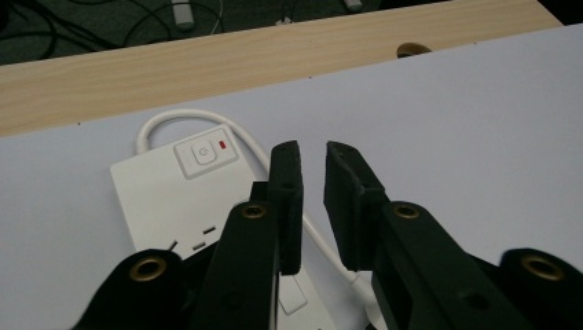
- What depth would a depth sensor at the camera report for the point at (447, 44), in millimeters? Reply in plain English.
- Its depth is about 356 mm.
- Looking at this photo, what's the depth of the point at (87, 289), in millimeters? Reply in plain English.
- Roughly 184 mm.
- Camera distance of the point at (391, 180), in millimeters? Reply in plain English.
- It's roughly 241 mm from the lens.
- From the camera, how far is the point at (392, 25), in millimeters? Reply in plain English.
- That's 361 mm.
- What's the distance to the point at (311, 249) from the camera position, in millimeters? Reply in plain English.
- It's 208 mm away.
